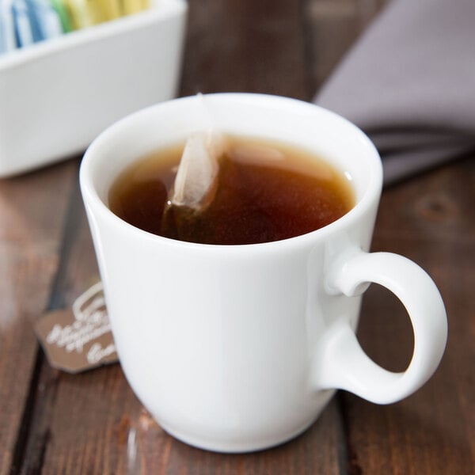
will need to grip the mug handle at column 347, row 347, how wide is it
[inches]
I'd say 1.2 in.
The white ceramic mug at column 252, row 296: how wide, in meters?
About 0.085 m across.
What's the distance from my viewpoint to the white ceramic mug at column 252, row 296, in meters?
It's 0.312 m away.
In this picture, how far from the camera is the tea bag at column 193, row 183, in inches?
13.9 in, roughly.
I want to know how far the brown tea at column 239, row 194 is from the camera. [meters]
Approximately 0.359 m.
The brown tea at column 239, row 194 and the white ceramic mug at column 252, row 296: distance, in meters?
I get 0.055 m.
